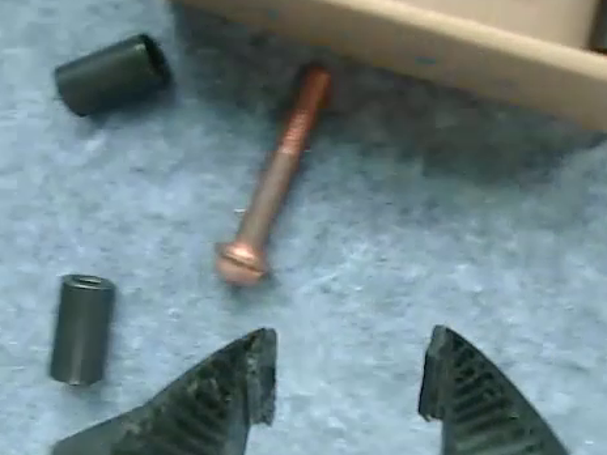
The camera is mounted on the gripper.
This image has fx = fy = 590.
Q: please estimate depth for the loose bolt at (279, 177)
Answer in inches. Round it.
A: Somewhere near 7 inches.
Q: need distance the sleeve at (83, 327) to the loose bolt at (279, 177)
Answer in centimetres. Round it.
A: Close to 8 centimetres.
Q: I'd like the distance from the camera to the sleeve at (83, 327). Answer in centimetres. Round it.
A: Somewhere near 20 centimetres.
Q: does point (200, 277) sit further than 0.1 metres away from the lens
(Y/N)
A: Y.
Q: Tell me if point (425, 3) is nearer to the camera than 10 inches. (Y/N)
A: Y.
